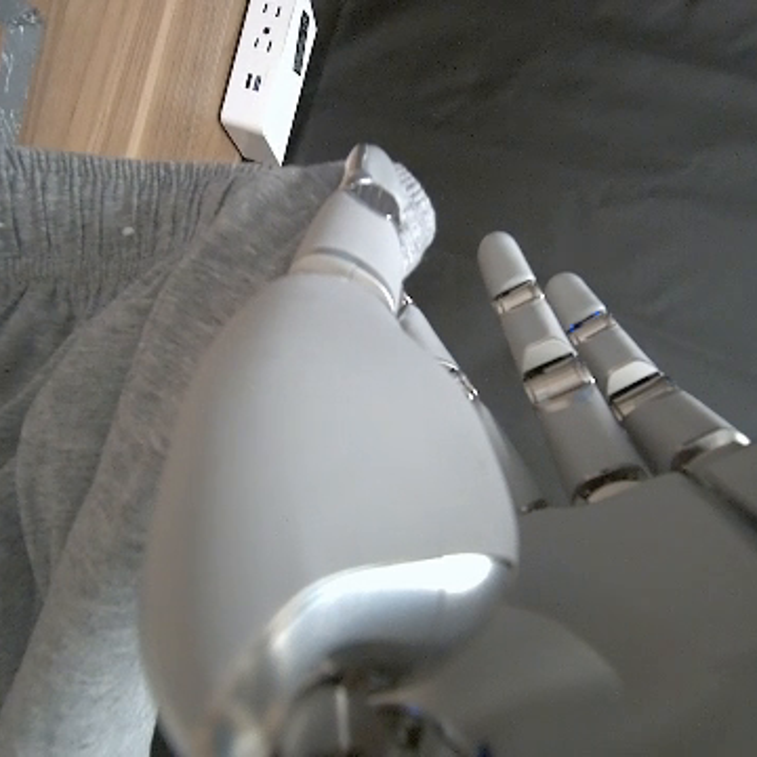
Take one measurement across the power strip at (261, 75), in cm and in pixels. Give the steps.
True size ≈ 6.9 cm
Edge pixels: (231, 68), (301, 85)
Size in the image = √((301 - 231)² + (85 - 68)²) = 72 px
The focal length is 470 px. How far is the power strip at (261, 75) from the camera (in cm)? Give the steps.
Depth = focal length × true size / size in the image = 470 × 6.9 / 72 = 45.0 cm
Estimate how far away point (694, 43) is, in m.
0.446
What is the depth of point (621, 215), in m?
0.455
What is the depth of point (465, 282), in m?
0.467
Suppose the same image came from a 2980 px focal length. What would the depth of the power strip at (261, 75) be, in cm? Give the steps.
Depth = focal length × true size / size in the image = 2980 × 6.9 / 72 = 285.6 cm
